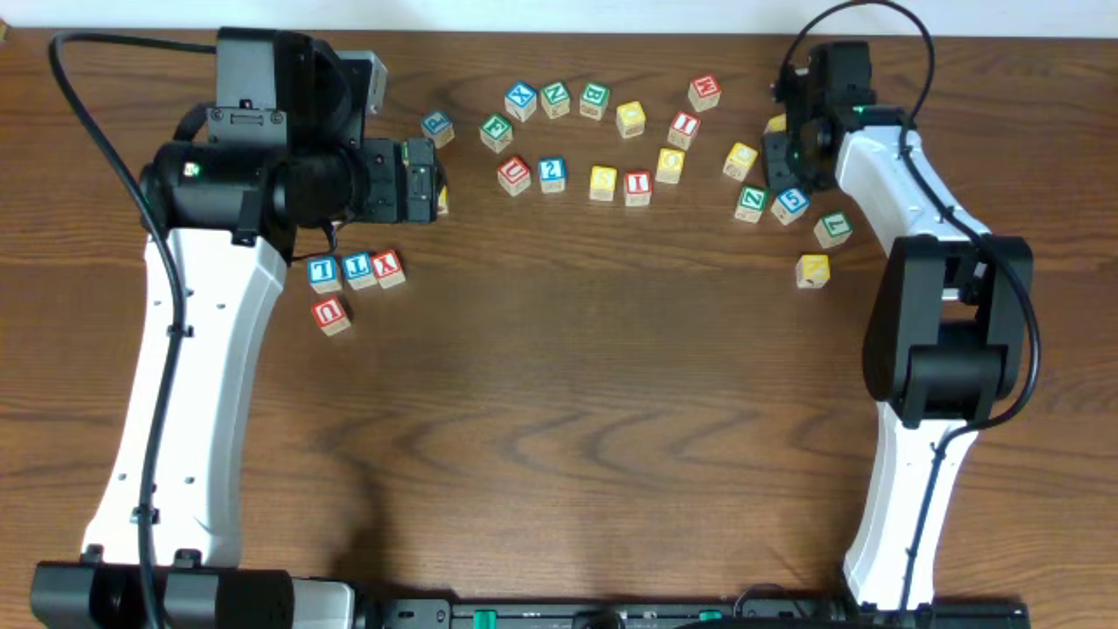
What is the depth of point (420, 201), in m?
0.635
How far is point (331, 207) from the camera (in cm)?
58.0
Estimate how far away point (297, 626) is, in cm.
57.1
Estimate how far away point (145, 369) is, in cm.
41.9
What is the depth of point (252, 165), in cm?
45.3
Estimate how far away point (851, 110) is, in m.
0.728
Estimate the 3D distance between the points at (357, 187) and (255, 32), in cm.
14.3
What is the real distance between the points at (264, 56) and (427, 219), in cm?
18.4
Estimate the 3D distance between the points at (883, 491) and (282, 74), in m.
0.546
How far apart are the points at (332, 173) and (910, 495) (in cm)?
50.1
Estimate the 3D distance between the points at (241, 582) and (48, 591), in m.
0.086
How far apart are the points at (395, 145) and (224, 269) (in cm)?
21.4
